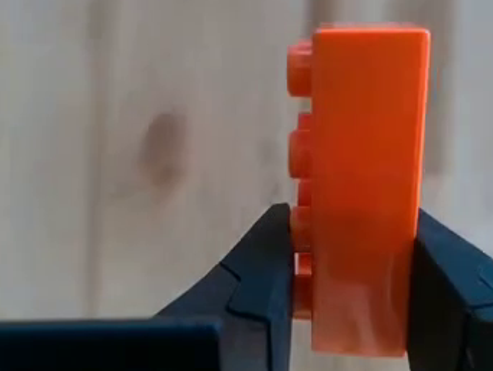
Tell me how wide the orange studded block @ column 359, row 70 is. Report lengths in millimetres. 22
